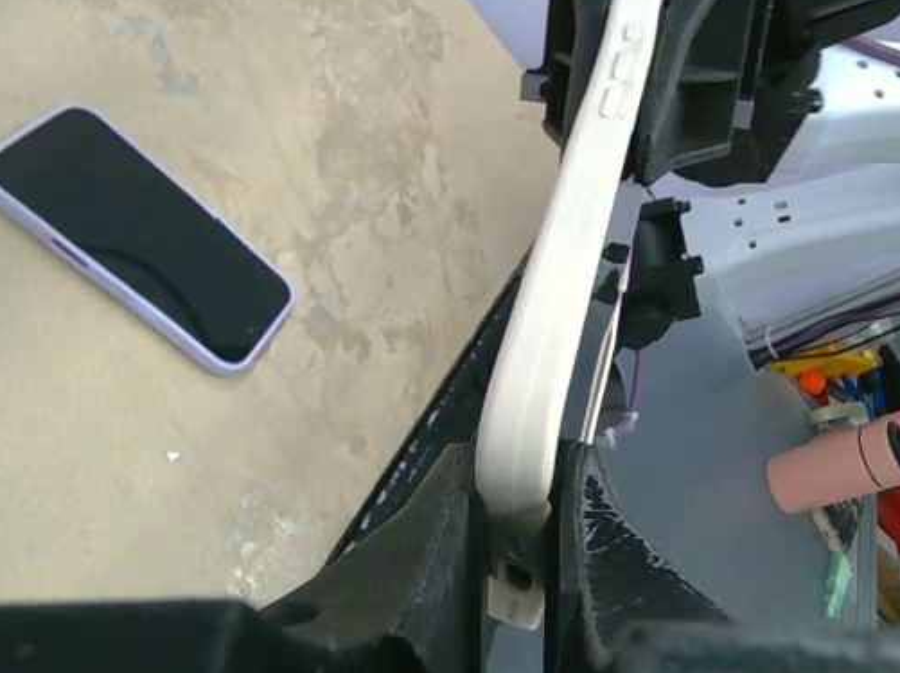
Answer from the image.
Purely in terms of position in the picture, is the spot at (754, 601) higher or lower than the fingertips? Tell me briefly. The spot at (754, 601) is lower in the picture.
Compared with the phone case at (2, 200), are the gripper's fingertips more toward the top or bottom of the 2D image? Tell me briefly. The gripper's fingertips are nearer the bottom of the 2D image than the phone case at (2, 200).
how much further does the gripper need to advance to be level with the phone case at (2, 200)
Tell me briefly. Roughly 20 centimeters.
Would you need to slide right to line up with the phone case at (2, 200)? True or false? false
